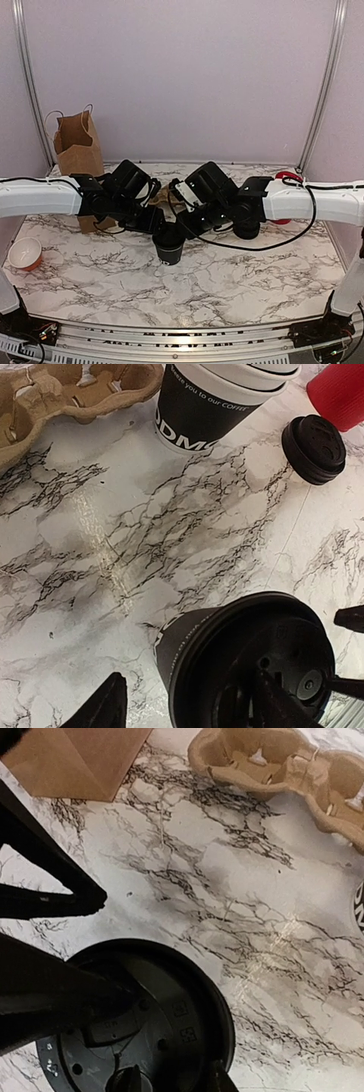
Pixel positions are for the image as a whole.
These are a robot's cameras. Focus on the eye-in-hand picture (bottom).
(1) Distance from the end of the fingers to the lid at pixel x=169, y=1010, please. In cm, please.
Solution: 2.7 centimeters
